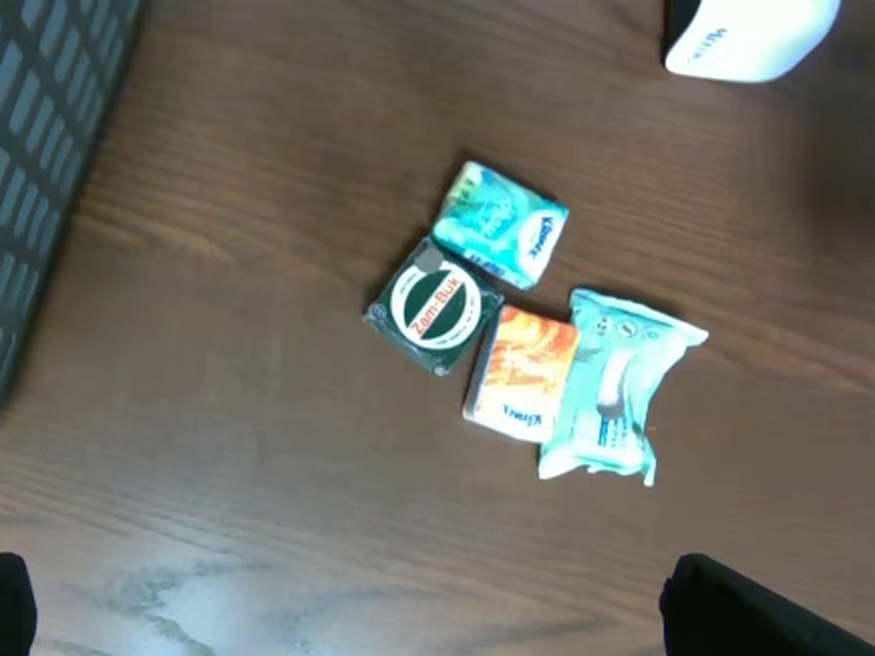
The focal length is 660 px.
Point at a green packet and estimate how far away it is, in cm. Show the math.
Location: (433, 308)
Endpoints: (401, 349), (466, 268)
Size in the image = √((466 - 401)² + (349 - 268)²) = 104 px
True size ≈ 6.5 cm
Distance = focal length · true size / size in the image = 660 · 6.5 / 104 = 41.2 cm
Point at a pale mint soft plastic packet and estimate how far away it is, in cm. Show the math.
Location: (634, 341)
Endpoints: (609, 470), (641, 306)
Size in the image = √((641 - 609)² + (470 - 306)²) = 167 px
True size ≈ 10.5 cm
Distance = focal length · true size / size in the image = 660 · 10.5 / 167 = 41.5 cm
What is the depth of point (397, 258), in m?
0.429
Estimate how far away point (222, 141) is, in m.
0.427
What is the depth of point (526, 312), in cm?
40.4
